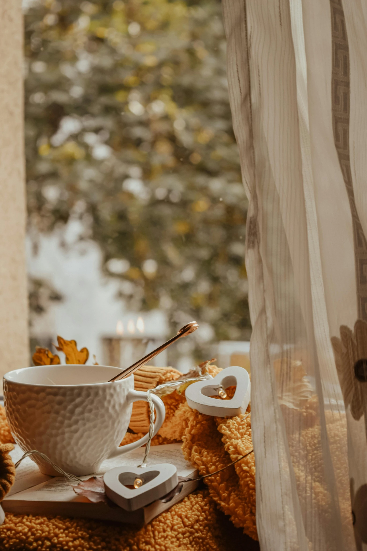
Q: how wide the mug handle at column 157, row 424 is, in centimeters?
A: Approx. 3.7 cm
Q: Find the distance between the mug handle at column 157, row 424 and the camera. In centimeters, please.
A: Approx. 56.9 cm
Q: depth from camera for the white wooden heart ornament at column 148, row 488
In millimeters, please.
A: Approx. 496 mm
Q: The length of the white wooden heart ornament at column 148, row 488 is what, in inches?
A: Approx. 2.2 in
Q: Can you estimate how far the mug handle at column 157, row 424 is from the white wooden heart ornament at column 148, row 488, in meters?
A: Approx. 0.079 m
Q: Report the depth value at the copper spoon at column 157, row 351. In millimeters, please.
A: Approx. 582 mm
